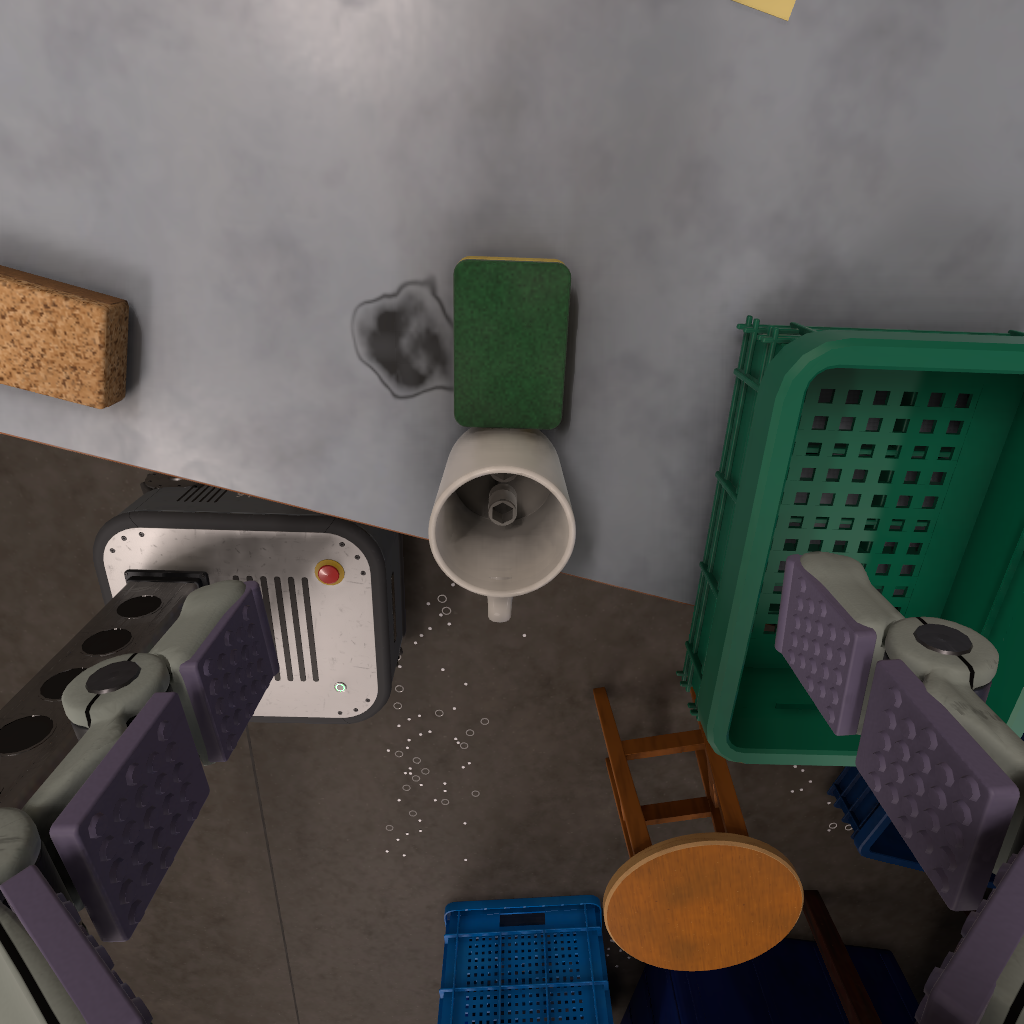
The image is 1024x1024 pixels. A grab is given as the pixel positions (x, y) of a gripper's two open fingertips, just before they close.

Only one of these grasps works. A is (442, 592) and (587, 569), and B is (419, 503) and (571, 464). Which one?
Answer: B

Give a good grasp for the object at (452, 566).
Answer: [[433, 462], [586, 498]]

